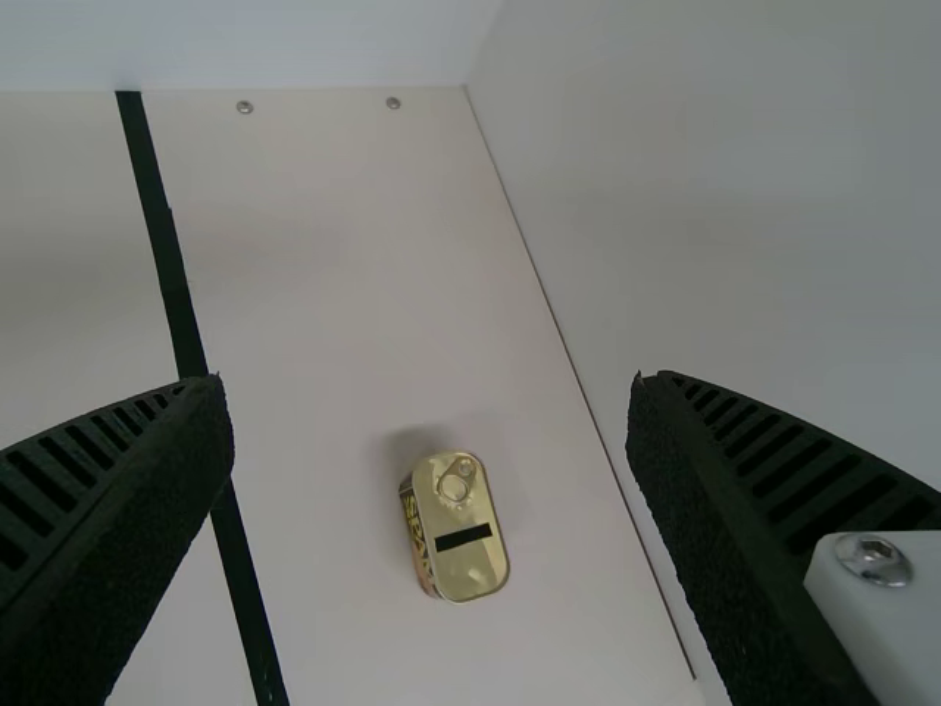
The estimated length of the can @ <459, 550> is 9.9 cm.
